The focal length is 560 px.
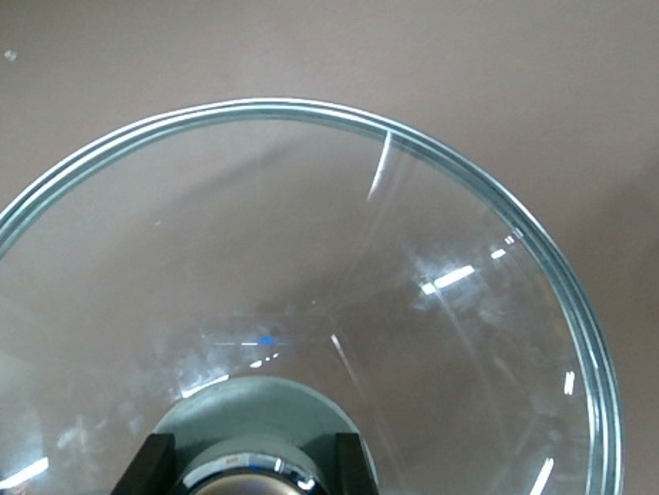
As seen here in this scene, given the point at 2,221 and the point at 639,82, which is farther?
the point at 639,82

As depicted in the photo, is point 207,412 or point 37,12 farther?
point 37,12

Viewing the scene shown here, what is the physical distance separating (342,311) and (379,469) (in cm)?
11.7

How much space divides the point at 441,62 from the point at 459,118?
0.038 m

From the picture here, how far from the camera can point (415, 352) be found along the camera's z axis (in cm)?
36.3

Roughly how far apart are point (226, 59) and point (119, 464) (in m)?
0.253

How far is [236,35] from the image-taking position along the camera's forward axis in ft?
1.170

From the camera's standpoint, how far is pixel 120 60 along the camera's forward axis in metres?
0.355

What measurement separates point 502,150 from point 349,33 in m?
0.127

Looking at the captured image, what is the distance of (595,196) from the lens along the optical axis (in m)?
0.386

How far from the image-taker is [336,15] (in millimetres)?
358

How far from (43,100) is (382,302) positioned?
0.260m

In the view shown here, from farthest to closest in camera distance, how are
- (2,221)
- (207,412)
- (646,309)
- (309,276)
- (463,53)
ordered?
(646,309) > (463,53) > (309,276) > (2,221) > (207,412)

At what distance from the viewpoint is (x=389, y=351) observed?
366mm

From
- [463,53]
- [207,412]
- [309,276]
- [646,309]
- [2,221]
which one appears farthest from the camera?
[646,309]

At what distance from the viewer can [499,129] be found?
0.376m

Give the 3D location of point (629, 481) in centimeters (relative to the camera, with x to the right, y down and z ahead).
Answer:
(21.8, 17.1, 41.7)

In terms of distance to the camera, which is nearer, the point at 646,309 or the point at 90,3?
the point at 90,3

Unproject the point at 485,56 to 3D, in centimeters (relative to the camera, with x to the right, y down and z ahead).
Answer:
(10.1, -12.4, 36.8)

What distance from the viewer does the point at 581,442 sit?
8.11 inches

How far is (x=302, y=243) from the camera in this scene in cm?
32.8

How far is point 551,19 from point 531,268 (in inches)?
9.25

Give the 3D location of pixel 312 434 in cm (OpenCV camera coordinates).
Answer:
(-0.5, 5.3, 15.7)
